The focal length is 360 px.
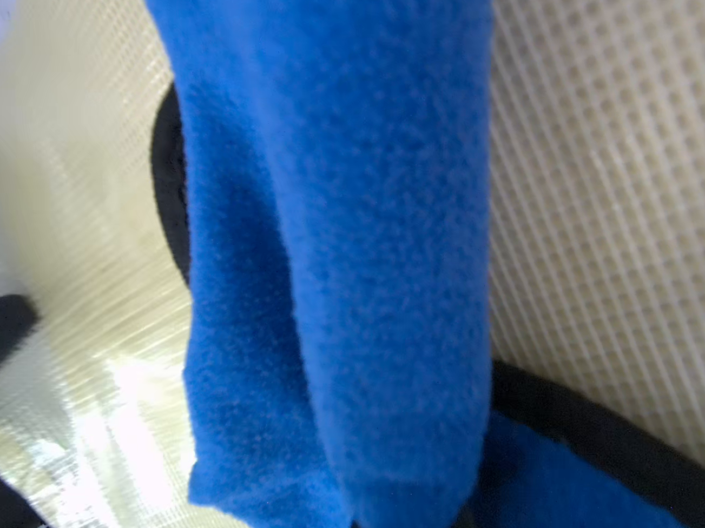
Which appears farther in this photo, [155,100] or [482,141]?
[155,100]

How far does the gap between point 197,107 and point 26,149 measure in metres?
0.128

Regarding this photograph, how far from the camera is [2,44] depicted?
15.1cm

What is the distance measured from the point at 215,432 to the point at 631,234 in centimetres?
10.7

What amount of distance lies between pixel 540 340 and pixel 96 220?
163mm

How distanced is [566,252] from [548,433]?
3.8 cm

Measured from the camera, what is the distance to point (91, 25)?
0.388ft

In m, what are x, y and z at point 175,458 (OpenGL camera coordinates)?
(-0.080, -0.084, -0.191)

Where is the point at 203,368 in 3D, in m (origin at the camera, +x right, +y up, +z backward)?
(-0.037, -0.024, -0.102)

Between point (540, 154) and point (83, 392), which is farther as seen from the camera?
point (83, 392)

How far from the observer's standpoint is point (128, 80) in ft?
0.386

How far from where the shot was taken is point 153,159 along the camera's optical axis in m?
0.114

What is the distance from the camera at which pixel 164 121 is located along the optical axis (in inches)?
4.27

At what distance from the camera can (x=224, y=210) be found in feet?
0.294

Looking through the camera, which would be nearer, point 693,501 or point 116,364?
point 693,501

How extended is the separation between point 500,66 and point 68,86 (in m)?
0.145

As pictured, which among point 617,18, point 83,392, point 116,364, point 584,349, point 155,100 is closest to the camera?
point 617,18

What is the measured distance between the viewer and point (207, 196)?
89mm

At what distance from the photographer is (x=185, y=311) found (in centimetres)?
14.2

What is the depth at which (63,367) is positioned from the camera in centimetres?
23.4

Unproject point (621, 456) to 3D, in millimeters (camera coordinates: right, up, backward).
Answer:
(53, -35, -67)

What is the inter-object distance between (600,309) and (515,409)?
29 mm

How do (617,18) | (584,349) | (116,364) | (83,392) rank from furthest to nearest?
(83,392) → (116,364) → (584,349) → (617,18)
